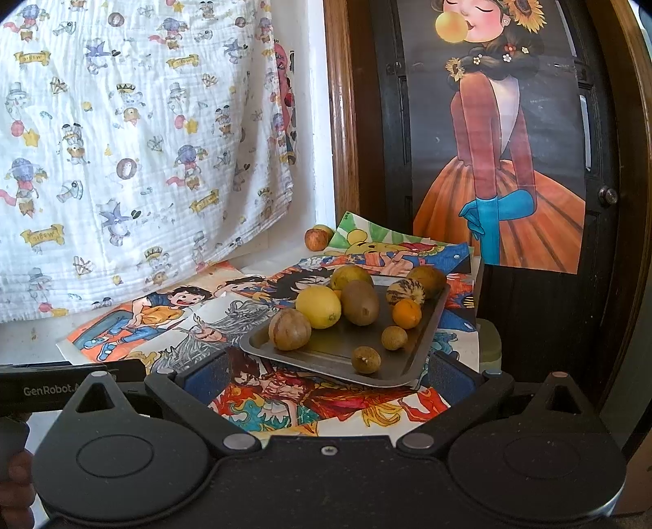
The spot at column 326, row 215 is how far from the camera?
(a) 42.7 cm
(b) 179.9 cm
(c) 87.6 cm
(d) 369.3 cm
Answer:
(c) 87.6 cm
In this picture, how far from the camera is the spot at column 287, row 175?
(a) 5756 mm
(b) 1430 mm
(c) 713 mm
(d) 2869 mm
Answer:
(c) 713 mm
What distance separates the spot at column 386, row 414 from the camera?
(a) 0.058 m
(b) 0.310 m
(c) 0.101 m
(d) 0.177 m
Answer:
(d) 0.177 m
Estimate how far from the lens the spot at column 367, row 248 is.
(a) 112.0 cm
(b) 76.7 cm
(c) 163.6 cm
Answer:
(b) 76.7 cm
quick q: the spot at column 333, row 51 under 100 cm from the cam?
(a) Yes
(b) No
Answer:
(a) Yes
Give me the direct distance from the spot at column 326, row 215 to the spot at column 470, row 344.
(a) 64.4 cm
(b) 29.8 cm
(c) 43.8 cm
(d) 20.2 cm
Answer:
(a) 64.4 cm
